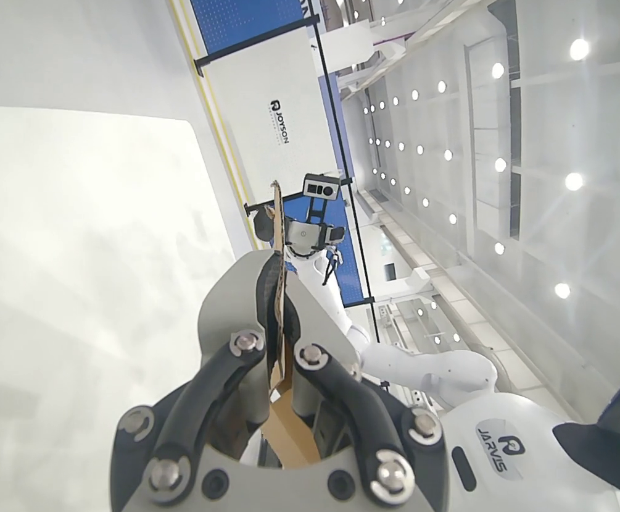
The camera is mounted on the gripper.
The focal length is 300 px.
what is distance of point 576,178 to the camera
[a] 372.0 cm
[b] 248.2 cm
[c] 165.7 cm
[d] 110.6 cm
a

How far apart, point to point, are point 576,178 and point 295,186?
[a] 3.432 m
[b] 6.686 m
a

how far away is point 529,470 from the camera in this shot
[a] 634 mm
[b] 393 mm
b

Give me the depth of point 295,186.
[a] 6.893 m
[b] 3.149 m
b

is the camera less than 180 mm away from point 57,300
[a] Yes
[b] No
b

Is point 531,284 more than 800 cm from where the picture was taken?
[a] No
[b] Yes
a

